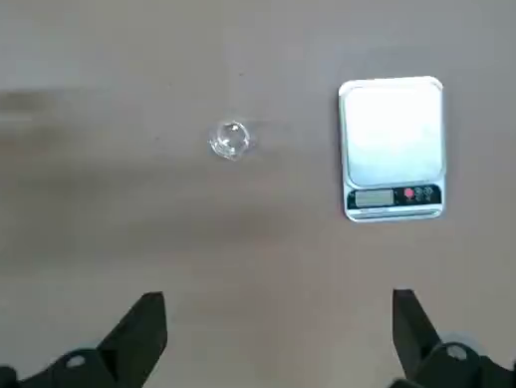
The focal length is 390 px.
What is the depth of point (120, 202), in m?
0.57
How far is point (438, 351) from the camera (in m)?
0.10
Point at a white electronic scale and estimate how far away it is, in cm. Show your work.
Location: (391, 146)
Edge pixels: (389, 78), (396, 221)
Apparent span = √((396 - 389)² + (221 - 78)²) = 143 px
Physical span ≈ 20.5 cm
Depth = focal length · physical span / apparent span = 390 · 20.5 / 143 = 55.9 cm
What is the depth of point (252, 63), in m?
0.56
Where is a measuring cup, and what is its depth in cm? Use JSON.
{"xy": [230, 139], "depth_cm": 56.7}
